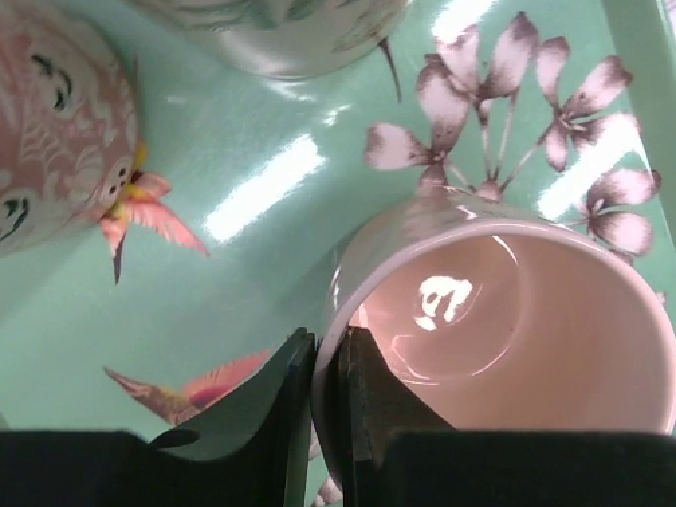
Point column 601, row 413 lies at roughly 14.2 centimeters from the camera.
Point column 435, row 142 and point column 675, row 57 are 8.6 centimeters apart.
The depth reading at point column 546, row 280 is 17.8 centimeters.
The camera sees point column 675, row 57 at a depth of 17.8 centimeters.
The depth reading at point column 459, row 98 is 19.3 centimeters.
